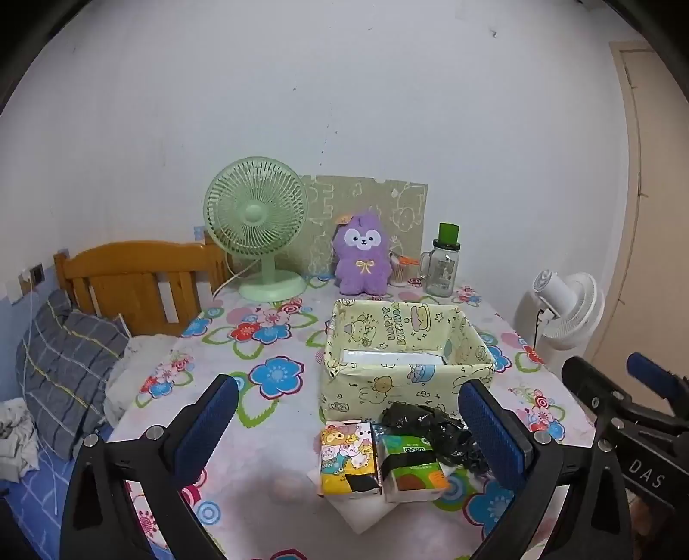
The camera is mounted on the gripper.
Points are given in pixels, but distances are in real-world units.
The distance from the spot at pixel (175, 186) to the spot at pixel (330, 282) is 565 mm.
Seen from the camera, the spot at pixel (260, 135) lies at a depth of 592 mm.
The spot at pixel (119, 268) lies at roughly 674 mm from the camera.
